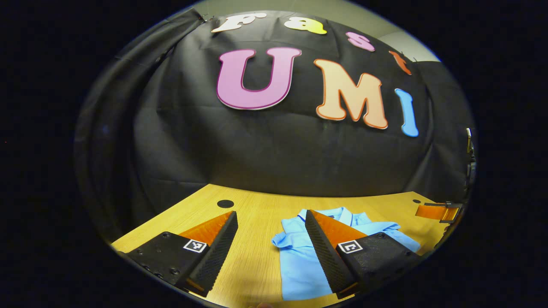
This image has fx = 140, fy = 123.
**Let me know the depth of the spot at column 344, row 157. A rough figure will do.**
around 46 centimeters

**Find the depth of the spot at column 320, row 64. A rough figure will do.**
around 40 centimeters

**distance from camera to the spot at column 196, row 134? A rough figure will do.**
around 45 centimeters

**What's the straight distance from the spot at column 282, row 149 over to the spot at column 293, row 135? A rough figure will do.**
around 7 centimeters

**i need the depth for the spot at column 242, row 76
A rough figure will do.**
around 41 centimeters

